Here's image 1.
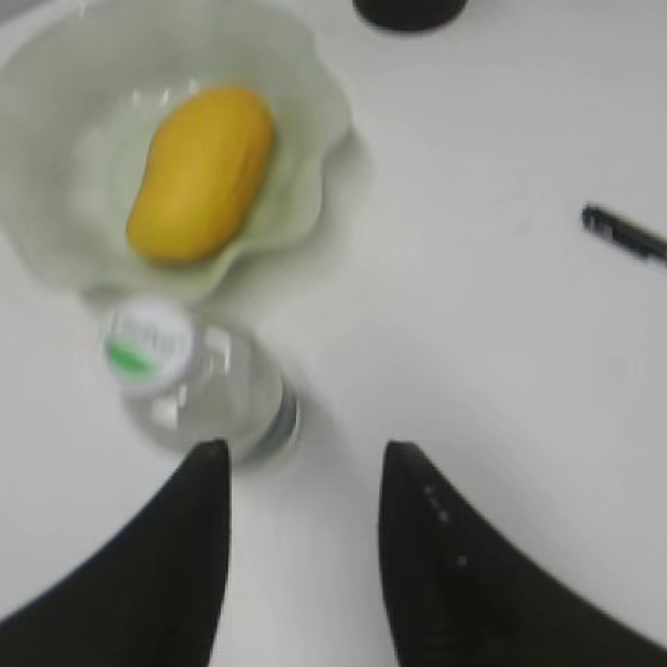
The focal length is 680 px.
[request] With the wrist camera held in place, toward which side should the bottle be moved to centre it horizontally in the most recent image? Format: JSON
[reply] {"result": "right"}
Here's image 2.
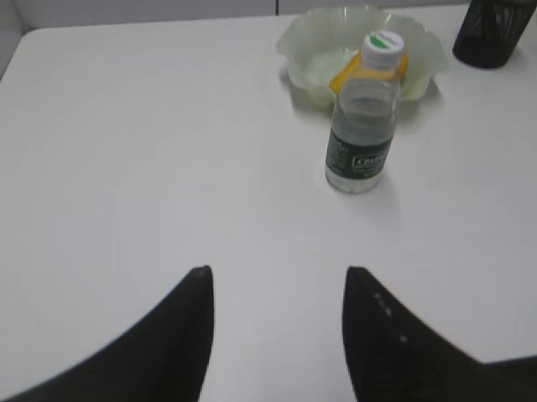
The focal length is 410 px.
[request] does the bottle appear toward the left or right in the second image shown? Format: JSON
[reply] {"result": "right"}
